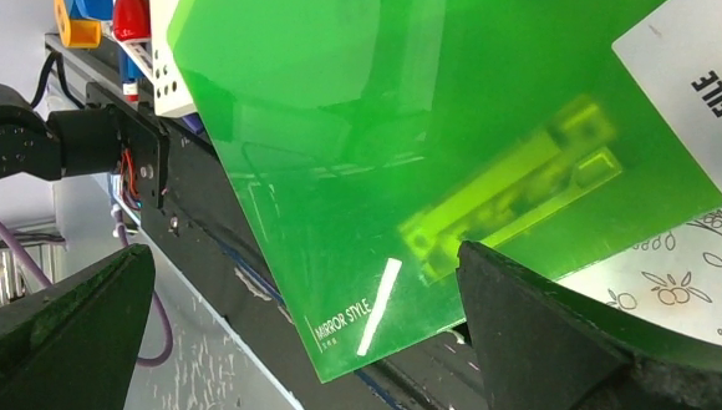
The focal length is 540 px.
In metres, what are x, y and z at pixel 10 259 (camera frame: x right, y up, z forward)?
(-0.794, -0.125, 1.143)

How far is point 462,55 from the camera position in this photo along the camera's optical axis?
20.3cm

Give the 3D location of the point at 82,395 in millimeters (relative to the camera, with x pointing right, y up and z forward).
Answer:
(-54, -37, 100)

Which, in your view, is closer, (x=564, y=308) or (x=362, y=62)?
(x=564, y=308)

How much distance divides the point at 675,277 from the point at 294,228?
18.0 centimetres

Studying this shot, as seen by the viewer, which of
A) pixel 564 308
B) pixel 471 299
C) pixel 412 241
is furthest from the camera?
pixel 412 241

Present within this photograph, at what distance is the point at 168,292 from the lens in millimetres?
489

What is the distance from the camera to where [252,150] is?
31.1 centimetres

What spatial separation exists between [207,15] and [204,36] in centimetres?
1.3

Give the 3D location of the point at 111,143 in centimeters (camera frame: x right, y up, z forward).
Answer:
(-23.4, 5.7, 48.0)

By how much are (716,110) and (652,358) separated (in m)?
0.098

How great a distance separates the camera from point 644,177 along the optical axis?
163 mm

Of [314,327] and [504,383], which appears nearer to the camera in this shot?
[504,383]

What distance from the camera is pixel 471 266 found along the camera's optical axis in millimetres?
143

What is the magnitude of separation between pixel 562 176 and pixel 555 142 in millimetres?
11

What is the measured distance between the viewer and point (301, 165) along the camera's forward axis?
0.283m

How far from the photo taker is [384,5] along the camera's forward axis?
22.4 centimetres

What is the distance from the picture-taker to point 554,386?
9.6 cm

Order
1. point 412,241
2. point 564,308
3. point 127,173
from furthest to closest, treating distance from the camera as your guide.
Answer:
point 127,173, point 412,241, point 564,308

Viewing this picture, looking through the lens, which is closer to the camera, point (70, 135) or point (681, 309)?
point (681, 309)

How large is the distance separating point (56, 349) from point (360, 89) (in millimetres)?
180

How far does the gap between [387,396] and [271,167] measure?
139mm

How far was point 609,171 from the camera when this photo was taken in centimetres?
17.0
